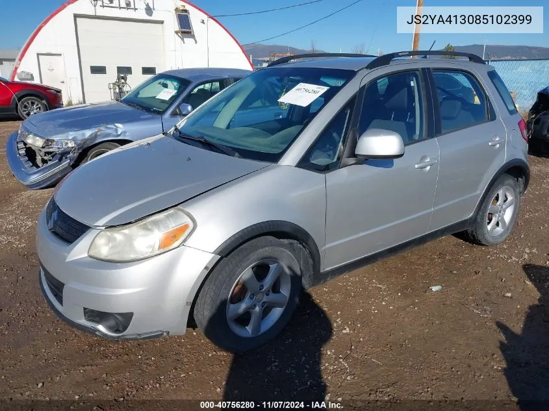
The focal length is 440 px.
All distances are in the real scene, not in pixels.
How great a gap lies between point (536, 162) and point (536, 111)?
1487mm

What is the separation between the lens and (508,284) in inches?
148

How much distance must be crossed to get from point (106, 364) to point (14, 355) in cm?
60

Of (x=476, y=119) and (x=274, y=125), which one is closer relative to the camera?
(x=274, y=125)

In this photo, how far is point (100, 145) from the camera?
5422 millimetres

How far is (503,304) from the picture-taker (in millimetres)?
3432

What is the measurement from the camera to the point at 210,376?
8.61 feet

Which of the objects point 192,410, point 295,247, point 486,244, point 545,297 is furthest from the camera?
point 486,244

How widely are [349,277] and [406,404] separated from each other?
144 cm

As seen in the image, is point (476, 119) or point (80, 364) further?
point (476, 119)

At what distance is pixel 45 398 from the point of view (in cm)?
244

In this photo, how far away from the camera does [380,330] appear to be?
3080mm

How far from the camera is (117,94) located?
7656mm

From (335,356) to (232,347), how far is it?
0.67m

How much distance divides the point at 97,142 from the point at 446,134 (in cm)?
402

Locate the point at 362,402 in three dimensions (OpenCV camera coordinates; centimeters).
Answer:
(49, 111, 245)

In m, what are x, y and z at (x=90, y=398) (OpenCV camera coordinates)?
(-1.03, 1.08, 2.44)

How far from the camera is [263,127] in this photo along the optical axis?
329 cm

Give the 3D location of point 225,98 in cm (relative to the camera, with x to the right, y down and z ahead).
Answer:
(-43, -94, 382)

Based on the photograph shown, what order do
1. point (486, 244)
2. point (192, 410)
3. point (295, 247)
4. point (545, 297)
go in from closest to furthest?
point (192, 410)
point (295, 247)
point (545, 297)
point (486, 244)

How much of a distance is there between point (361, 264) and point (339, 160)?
848mm

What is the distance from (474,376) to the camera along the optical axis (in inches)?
104
